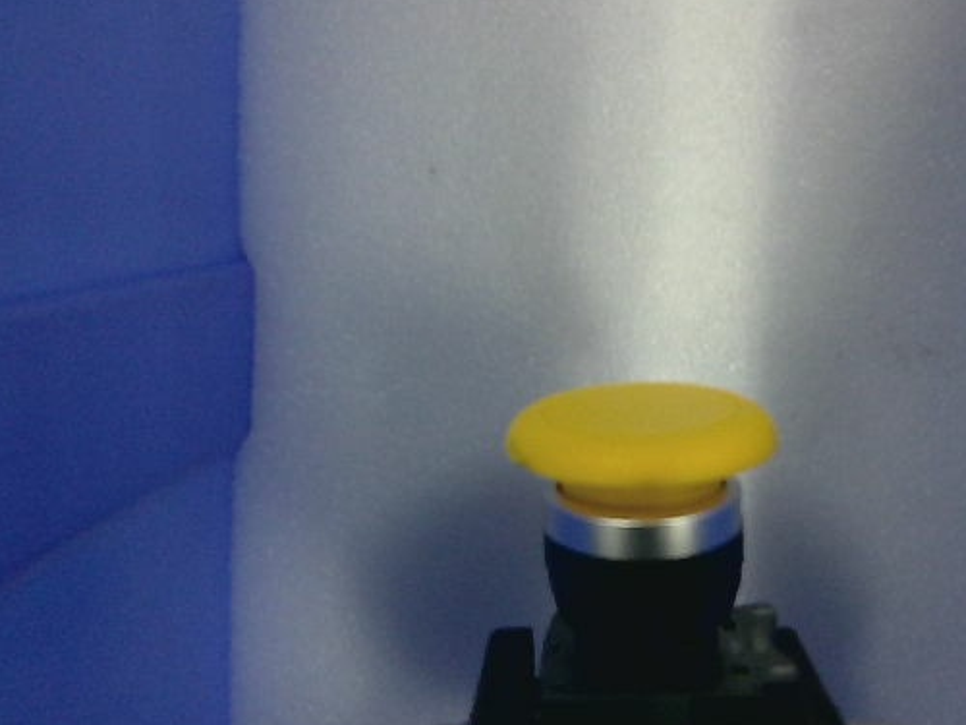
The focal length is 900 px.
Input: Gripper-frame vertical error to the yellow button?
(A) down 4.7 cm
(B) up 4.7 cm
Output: (B) up 4.7 cm
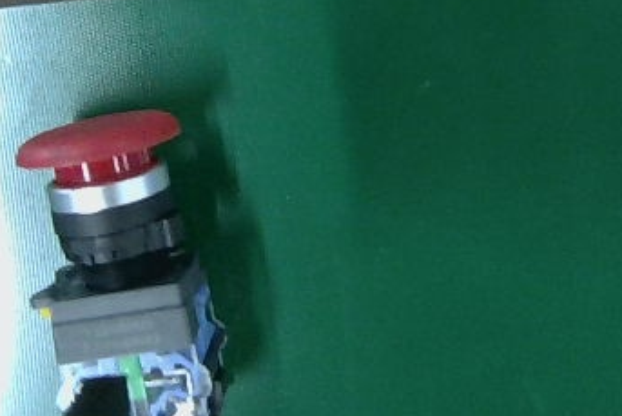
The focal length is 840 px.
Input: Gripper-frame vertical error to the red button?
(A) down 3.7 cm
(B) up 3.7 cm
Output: (B) up 3.7 cm
